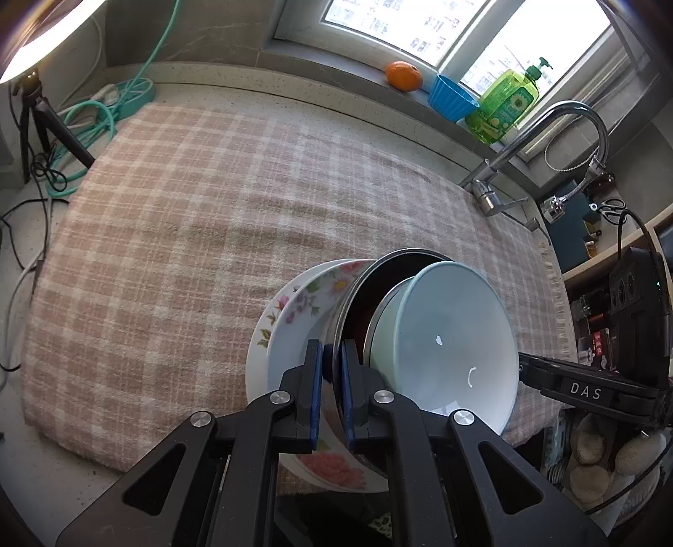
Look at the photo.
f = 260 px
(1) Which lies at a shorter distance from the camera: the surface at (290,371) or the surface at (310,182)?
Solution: surface at (290,371)
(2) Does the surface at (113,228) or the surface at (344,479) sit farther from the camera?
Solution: surface at (113,228)
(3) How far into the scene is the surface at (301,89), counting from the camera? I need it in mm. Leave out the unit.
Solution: 385
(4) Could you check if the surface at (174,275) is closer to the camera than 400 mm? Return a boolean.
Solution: True
